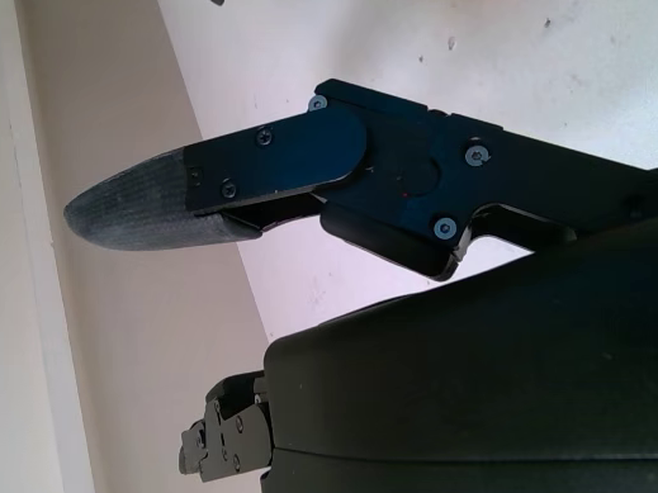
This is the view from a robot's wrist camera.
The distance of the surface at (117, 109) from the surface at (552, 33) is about 625 millimetres.
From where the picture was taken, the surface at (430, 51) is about 238 millimetres away.
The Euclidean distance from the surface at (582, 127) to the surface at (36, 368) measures 562 millimetres.
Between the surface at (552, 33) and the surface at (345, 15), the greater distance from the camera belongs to the surface at (345, 15).
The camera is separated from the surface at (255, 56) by 439 millimetres.
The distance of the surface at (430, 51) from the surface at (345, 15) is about 86 millimetres.
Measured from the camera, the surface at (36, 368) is 524 millimetres away.
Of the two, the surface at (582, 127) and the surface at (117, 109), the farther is the surface at (117, 109).
